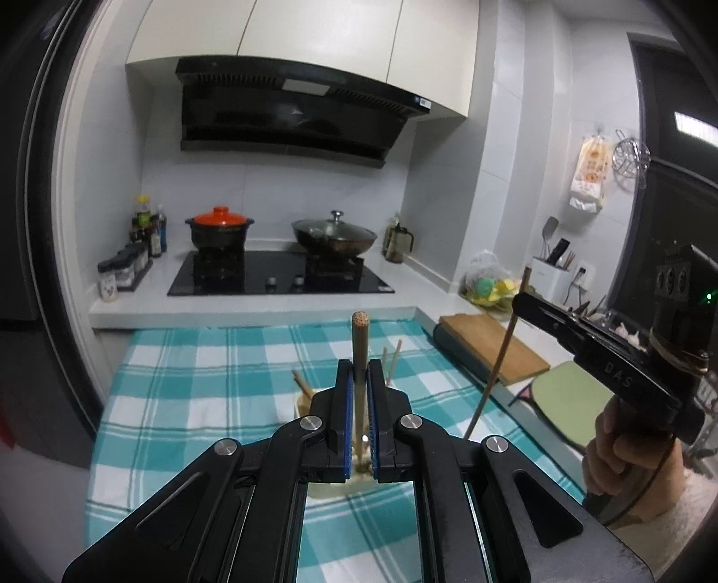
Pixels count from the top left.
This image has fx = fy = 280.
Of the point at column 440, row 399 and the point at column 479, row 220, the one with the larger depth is the point at column 479, row 220.
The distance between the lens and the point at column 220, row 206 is 103.0 cm.
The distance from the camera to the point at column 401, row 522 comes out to 30.7 cm.
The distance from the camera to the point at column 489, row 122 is 78.4 cm.
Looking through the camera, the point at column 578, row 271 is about 80.7 cm away.
